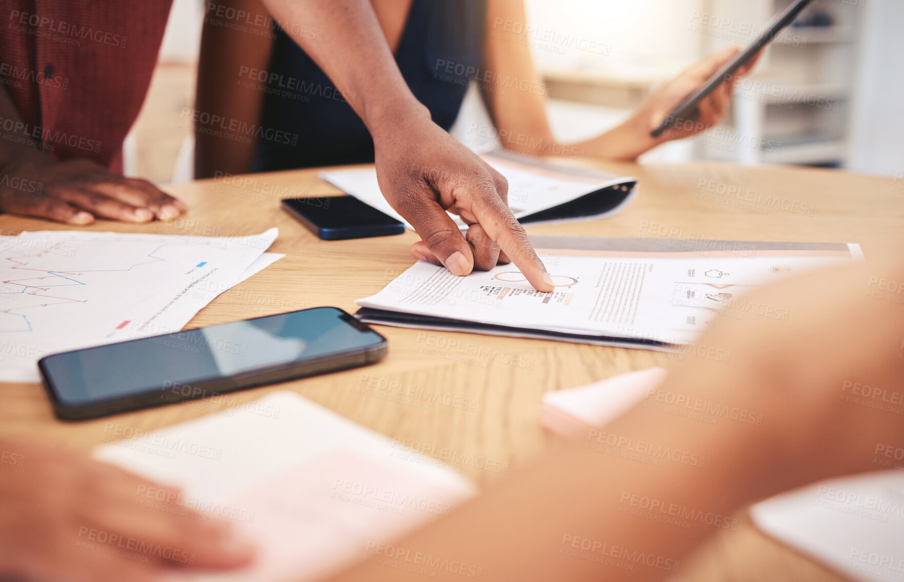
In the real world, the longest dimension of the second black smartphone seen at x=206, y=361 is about 152 millimetres.
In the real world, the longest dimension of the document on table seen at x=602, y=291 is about 277 millimetres.
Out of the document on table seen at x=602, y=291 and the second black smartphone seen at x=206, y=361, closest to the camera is the second black smartphone.
